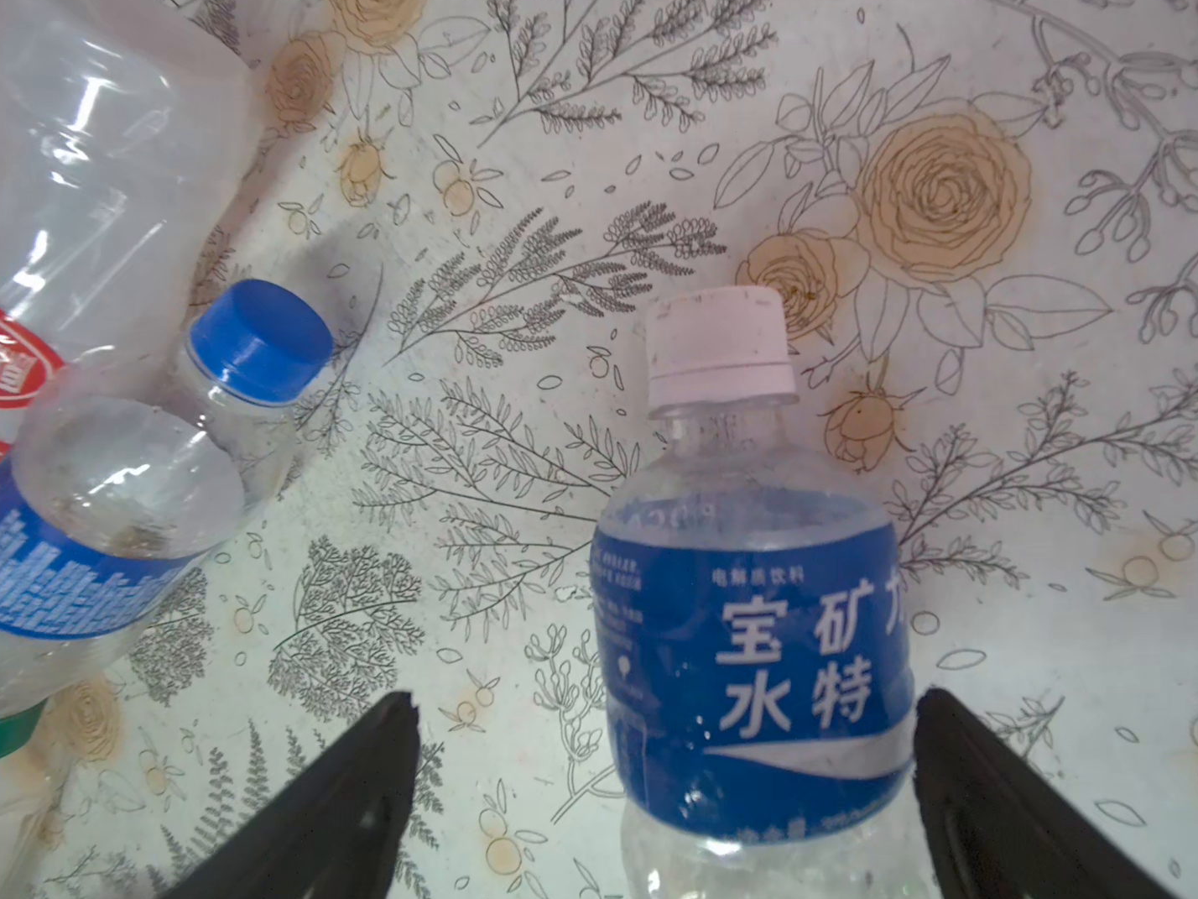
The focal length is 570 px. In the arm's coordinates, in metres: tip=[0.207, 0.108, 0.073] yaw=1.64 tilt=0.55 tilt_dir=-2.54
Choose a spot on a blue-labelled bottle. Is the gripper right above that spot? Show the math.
Blue-labelled bottle: pixel (747, 569)
Where the gripper would land: (664, 722)
Offset right in the picture ~ 0.014 m
Offset up in the picture ~ 0.025 m
Picture right, in the arm's axes = (cos(yaw), sin(yaw)) = (cos(1.64), sin(1.64)) = (-0.069, 0.998)
Picture up, in the arm's axes = (-sin(yaw), cos(yaw)) = (-0.998, -0.069)
Move = offset right * picture right + offset up * picture up = 0.014 * (-0.069, 0.998) + 0.025 * (-0.998, -0.069) = (-0.026, 0.012) m
New position = tip + move = (0.207, 0.108) + (-0.026, 0.012) = (0.181, 0.120) m
Distance to move = sqrt((-0.026)**2 + 0.012**2) = 0.029 m
Lined up (within 0.02 m)? 0.029 >= 0.02, so no
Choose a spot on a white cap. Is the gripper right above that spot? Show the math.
White cap: pixel (713, 335)
Where the gripper would land: (664, 722)
Offset right in the picture ~ 0.005 m
Offset up in the picture ~ 0.063 m
Picture right, in the arm's axes = (cos(yaw), sin(yaw)) = (cos(1.64), sin(1.64)) = (-0.069, 0.998)
Picture up, in the arm's axes = (-sin(yaw), cos(yaw)) = (-0.998, -0.069)
Move = offset right * picture right + offset up * picture up = 0.005 * (-0.069, 0.998) + 0.063 * (-0.998, -0.069) = (-0.063, 0.001) m
New position = tip + move = (0.207, 0.108) + (-0.063, 0.001) = (0.144, 0.109) m
Distance to move = sqrt((-0.063)**2 + 0.001**2) = 0.063 m
Lined up (within 0.02 m)? 0.063 >= 0.02, so no
